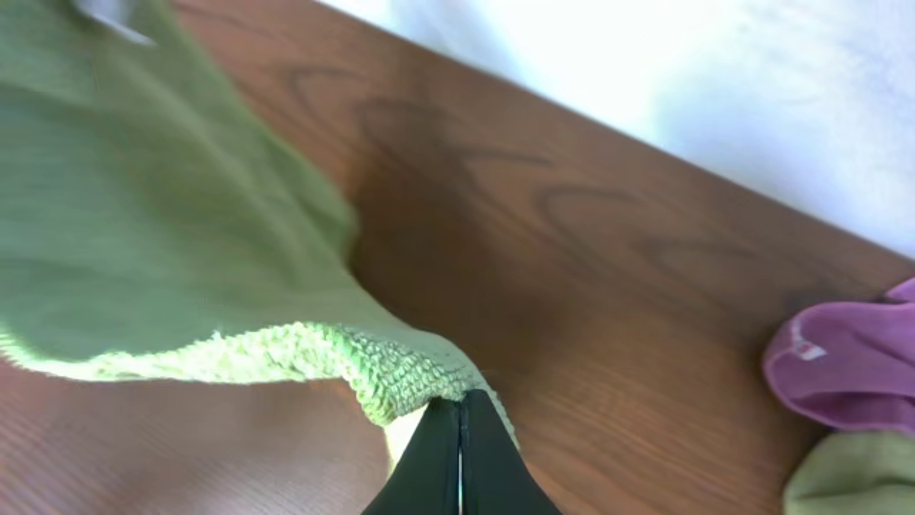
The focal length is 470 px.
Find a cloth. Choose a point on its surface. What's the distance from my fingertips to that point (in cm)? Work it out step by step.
Where the fingertips would meet: at (452, 426), depth ≈ 9.5 cm
Cloth: at (839, 355), depth ≈ 37.5 cm
Ahead = object depth - fingertip depth = 37.5 - 9.5 = 28.0 cm
Right of the fingertips ≈ 31.6 cm
Down from the fingertips ≈ 4.7 cm
Straight-line distance = √(ahead² + right² + down²) = √(28.0² + 31.6² + 4.7²) = 42.5 cm
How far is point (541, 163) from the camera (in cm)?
45.3
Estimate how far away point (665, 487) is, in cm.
35.8
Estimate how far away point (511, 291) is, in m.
0.408
